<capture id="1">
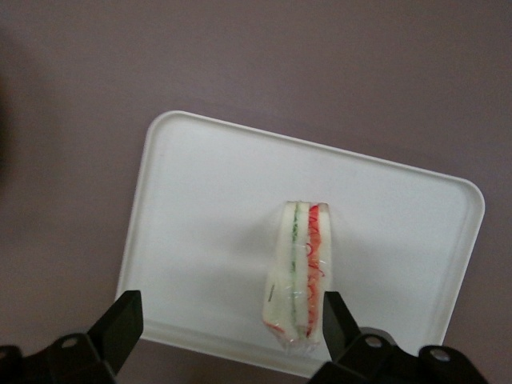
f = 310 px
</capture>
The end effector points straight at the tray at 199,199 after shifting 54 mm left and 16 mm up.
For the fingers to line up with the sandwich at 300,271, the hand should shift 58 mm right.
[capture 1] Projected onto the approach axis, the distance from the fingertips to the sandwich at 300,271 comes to 157 mm.
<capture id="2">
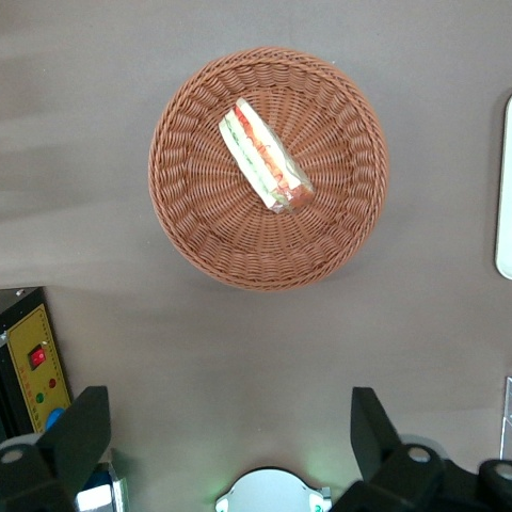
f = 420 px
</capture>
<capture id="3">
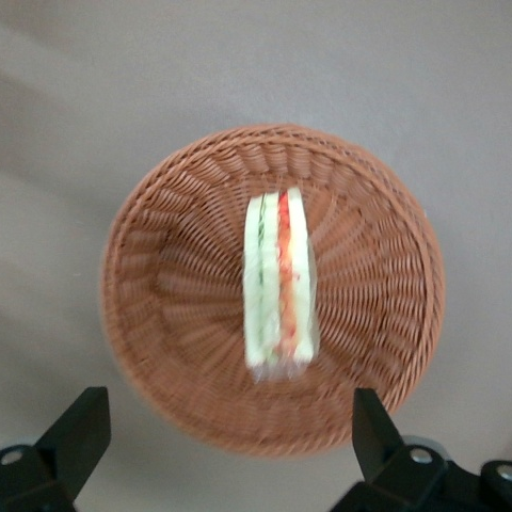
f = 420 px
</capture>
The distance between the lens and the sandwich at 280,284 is 302 mm.
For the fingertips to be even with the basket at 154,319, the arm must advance 229 mm.
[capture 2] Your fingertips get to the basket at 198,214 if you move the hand 74 mm left, 49 mm up and 415 mm forward.
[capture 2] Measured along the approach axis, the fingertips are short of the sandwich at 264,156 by 315 mm.
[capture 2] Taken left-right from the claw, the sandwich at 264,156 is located 14 mm right.
